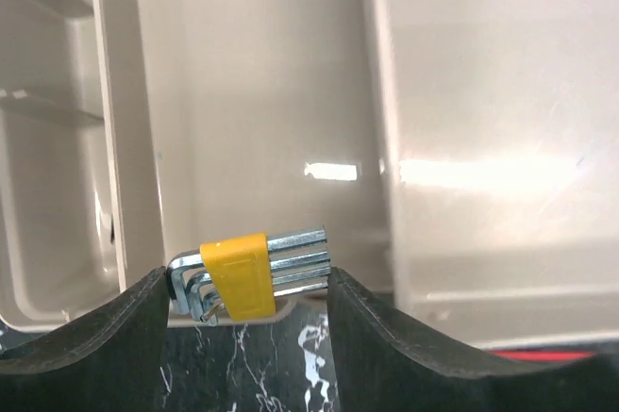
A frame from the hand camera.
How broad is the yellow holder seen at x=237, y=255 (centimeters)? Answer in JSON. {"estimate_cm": 1.9}
